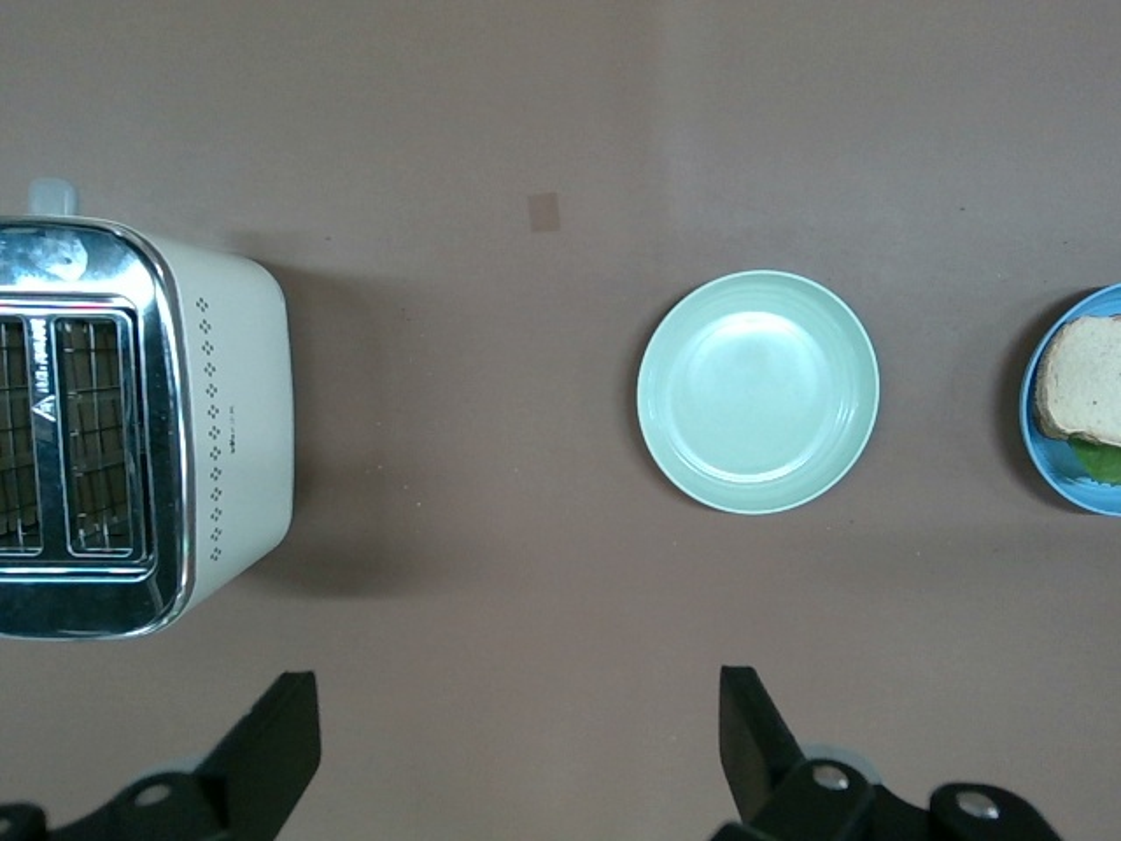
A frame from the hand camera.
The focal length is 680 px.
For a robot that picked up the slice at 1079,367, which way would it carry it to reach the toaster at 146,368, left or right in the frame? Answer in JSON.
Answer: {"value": "left"}
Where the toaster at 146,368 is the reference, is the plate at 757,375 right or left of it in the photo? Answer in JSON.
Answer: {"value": "right"}
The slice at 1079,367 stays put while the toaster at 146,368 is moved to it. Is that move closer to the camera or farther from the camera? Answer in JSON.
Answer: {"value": "farther"}
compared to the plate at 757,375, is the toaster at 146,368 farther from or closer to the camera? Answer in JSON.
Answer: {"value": "closer"}
